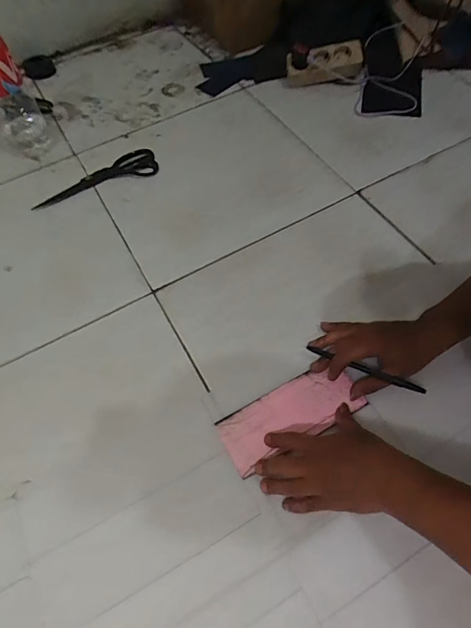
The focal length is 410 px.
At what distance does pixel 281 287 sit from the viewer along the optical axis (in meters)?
0.615

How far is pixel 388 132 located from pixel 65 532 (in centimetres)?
87.3

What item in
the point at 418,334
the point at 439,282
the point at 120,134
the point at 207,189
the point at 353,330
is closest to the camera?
the point at 418,334

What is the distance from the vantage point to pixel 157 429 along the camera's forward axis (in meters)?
0.509

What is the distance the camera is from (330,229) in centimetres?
68.2

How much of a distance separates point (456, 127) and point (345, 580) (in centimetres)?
80.7

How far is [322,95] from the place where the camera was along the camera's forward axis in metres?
0.865

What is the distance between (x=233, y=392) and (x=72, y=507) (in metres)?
0.235

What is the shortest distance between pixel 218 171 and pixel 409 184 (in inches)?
13.76

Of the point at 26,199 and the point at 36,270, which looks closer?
the point at 36,270

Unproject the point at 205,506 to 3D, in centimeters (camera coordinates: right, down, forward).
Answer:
(-3.5, 22.3, 46.9)

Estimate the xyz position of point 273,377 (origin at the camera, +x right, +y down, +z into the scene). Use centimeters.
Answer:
(5.2, 8.7, 55.2)

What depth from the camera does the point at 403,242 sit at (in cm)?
65.6

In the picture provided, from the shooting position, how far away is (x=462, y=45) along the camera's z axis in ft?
2.894

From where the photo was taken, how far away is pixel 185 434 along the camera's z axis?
0.508 meters

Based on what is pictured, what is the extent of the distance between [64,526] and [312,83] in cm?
94.0

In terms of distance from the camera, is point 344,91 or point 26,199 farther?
point 344,91

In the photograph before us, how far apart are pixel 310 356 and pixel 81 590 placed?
1.234 ft

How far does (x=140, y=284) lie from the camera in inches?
25.25

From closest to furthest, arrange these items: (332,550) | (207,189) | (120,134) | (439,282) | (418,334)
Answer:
1. (332,550)
2. (418,334)
3. (439,282)
4. (207,189)
5. (120,134)

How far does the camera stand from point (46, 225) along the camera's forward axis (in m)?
0.698

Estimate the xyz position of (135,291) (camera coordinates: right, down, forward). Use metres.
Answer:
(-0.157, -0.036, 0.639)

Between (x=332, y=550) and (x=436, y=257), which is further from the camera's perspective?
(x=436, y=257)
